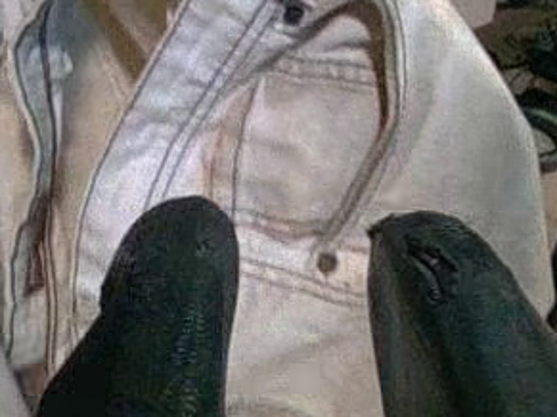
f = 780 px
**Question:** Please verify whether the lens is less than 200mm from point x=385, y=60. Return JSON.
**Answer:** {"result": false}

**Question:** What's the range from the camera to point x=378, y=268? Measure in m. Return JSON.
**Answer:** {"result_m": 0.09}

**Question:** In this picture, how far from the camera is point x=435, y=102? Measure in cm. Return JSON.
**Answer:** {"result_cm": 29}

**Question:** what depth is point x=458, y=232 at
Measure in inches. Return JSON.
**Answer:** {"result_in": 3}

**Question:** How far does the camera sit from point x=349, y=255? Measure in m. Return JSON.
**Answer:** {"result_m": 0.31}

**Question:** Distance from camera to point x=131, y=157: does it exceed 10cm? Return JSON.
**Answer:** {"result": true}

